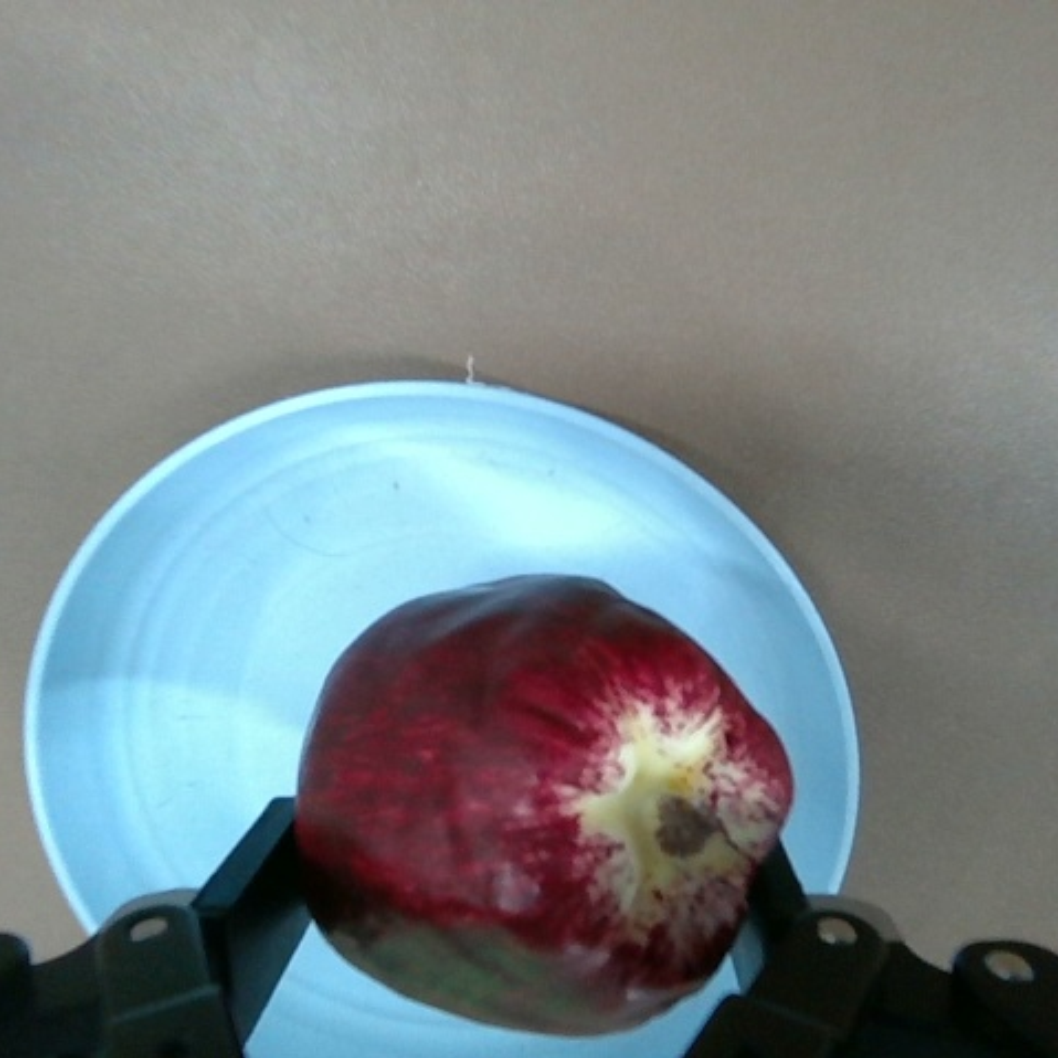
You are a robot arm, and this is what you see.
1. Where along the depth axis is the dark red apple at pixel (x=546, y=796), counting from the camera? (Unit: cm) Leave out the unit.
11.4
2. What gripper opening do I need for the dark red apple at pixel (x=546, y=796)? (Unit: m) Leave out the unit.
0.073
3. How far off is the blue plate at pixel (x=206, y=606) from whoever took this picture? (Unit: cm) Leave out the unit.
21.1
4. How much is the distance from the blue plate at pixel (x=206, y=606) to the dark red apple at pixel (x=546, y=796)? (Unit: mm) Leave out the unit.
131
